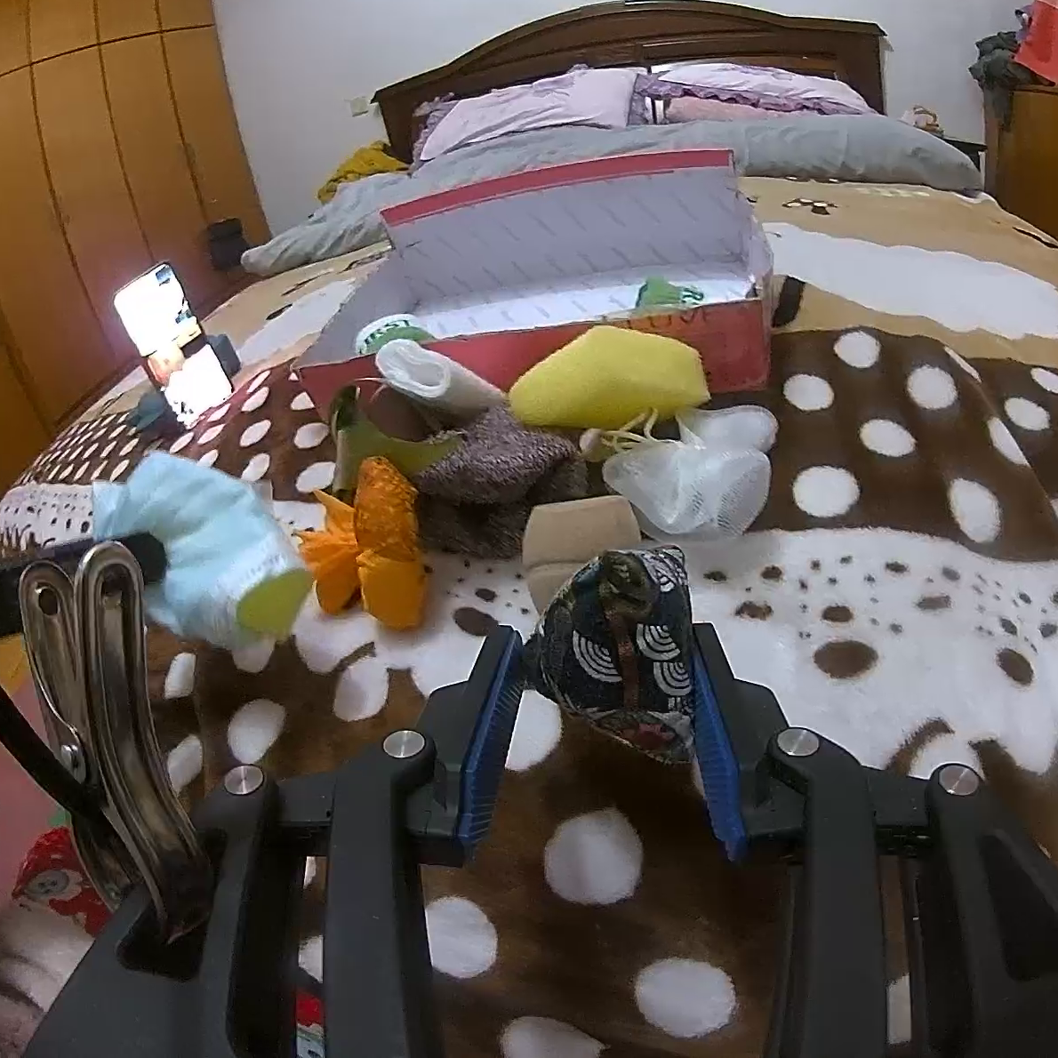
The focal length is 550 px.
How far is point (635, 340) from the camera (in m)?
0.197
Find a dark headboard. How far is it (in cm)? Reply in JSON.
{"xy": [640, 32], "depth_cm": 153.4}
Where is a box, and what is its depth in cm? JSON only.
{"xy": [512, 265], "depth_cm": 39.8}
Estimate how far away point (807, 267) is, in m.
0.397
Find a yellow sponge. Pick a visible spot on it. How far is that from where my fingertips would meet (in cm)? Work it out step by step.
Where the fingertips would meet: pixel (610, 651), depth ≈ 12.9 cm
Yellow sponge: pixel (605, 377), depth ≈ 19.1 cm
Forward = object depth - fingertip depth = 19.1 - 12.9 = 6.2 cm
Right of the fingertips ≈ -0.1 cm
Down from the fingertips ≈ -8.0 cm
Straight-line distance = √(forward² + right² + down²) = √(6.2² + (-0.1)² + (-8.0)²) = 10.1 cm
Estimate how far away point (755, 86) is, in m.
1.213
